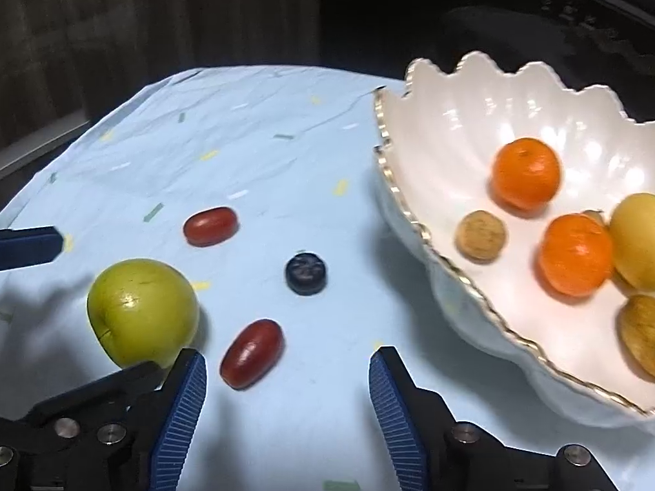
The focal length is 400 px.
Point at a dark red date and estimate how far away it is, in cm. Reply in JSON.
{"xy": [257, 348], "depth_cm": 16.1}
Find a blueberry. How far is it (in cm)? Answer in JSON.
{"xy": [304, 271], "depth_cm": 19.2}
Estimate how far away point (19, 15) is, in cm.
32.2
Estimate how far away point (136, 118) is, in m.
0.311
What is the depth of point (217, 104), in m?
0.324
